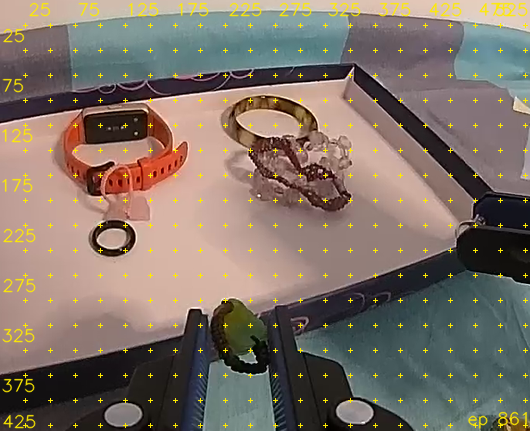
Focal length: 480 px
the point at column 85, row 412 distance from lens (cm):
16.8
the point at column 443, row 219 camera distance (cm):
28.9
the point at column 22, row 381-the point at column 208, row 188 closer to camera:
point at column 22, row 381
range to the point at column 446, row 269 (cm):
24.0
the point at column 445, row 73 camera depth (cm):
51.2
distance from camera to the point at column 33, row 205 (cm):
23.9
